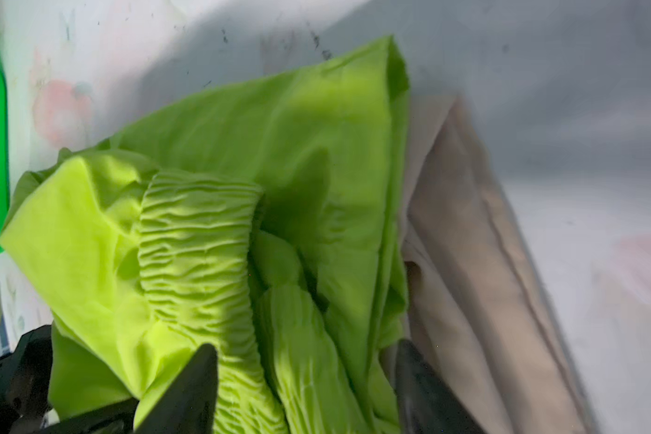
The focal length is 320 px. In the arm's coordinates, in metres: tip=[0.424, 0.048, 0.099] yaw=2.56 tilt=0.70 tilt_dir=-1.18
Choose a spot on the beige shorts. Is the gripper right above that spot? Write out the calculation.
Beige shorts: at (471, 248)
Spot straight below the gripper: (332, 321)
Offset right in the image ≈ 0.037 m
Offset up in the image ≈ 0.016 m
Image right, in the arm's axes = (cos(yaw), sin(yaw)) = (cos(2.56), sin(2.56)) = (-0.836, 0.549)
Image up, in the arm's axes = (-sin(yaw), cos(yaw)) = (-0.549, -0.836)
Move = offset right · image right + offset up · image up = 0.037 · (-0.836, 0.549) + 0.016 · (-0.549, -0.836) = (-0.040, 0.007) m
New position = tip + move = (0.424, 0.048) + (-0.040, 0.007) = (0.384, 0.055) m
Length of the move = √((-0.040)² + 0.007²) = 0.041 m
Lined up (within 0.02 m)? 0.041 ≥ 0.02, so no
